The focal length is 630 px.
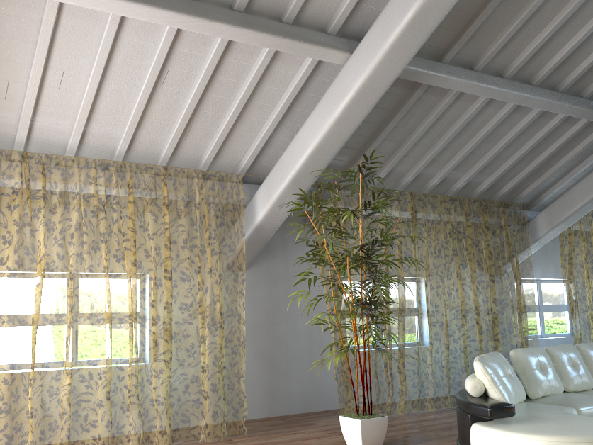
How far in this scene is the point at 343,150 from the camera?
672 cm

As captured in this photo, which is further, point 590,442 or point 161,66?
point 161,66

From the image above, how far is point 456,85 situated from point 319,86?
1.28m

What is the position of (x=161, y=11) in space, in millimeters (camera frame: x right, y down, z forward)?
(-934, -1454, 4332)

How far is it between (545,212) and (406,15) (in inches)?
195

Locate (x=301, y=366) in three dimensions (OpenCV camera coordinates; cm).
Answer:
(6, 170, 742)

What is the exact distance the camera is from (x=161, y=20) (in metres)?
4.39

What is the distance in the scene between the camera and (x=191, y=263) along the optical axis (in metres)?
11.7

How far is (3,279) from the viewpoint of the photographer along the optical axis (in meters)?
12.1

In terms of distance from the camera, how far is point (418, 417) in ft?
22.4

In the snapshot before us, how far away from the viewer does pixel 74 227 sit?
1200 cm

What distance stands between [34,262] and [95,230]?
1477 millimetres

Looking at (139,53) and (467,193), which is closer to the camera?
(139,53)

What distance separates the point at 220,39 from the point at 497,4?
246 centimetres

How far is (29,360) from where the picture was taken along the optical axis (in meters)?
11.7

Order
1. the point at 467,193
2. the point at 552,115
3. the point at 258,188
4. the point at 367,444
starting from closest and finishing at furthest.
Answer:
the point at 367,444 < the point at 258,188 < the point at 552,115 < the point at 467,193

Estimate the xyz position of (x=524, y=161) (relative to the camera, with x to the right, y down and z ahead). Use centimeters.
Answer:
(286, -77, 794)

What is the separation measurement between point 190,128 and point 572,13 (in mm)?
3632

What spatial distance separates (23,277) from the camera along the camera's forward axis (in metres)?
10.1

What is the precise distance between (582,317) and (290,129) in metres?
10.8

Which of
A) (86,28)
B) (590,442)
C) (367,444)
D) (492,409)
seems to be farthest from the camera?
(367,444)

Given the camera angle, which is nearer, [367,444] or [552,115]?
[367,444]

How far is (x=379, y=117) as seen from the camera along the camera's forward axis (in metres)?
6.41
